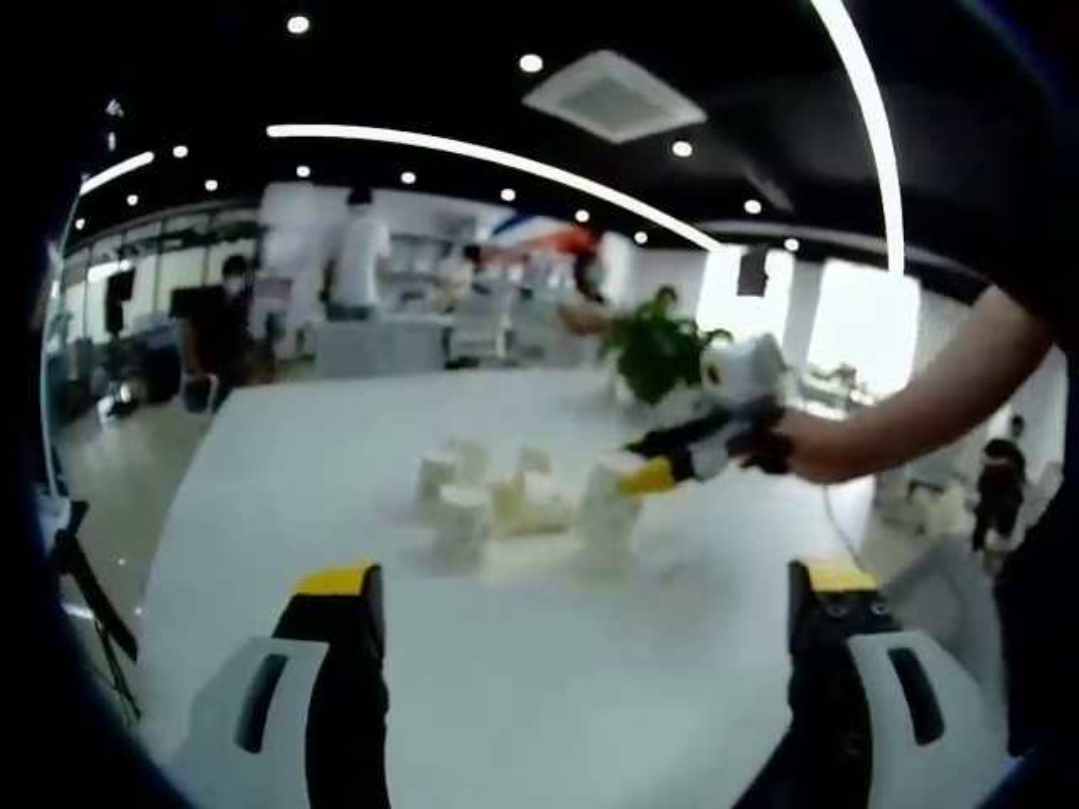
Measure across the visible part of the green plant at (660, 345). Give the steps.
Physical size: about 22.2 cm
Edges: (630, 391), (679, 319)
Size in pixels = sqrt((679 - 630)^2 + (391 - 319)^2) = 87 px
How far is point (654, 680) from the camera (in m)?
0.234
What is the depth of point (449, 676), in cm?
21.2
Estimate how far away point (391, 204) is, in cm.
376.3
